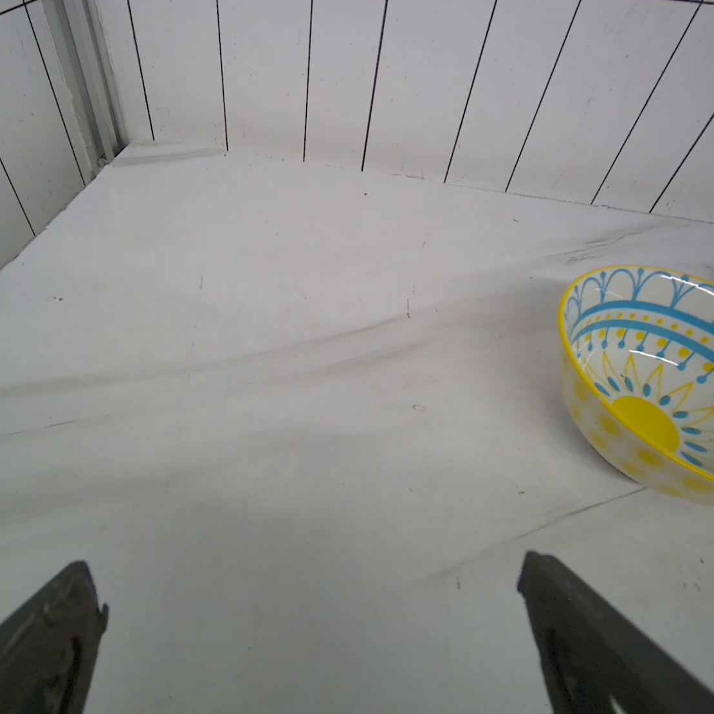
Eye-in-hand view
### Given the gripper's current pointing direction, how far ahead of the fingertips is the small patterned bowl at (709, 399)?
Roughly 11.5 cm

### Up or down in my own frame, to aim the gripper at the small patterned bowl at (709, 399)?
Down

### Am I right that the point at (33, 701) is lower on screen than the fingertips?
Yes

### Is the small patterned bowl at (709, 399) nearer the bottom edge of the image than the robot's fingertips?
No

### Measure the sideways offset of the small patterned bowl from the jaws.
20.7 cm to the right

